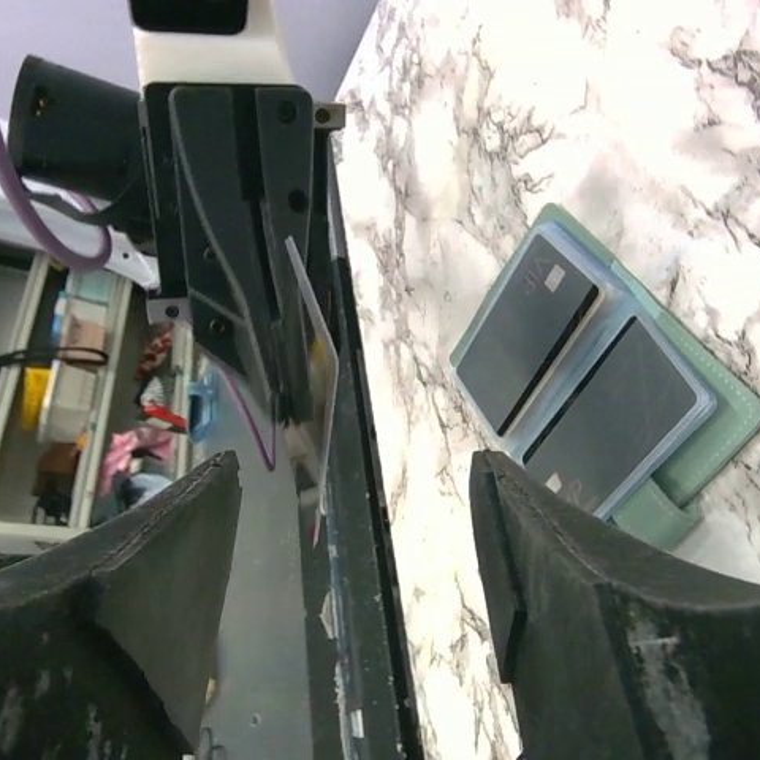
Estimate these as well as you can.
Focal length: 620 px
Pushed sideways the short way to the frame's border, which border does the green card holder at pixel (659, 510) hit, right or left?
Right
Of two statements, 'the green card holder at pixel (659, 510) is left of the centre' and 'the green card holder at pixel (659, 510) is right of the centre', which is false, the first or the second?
The first
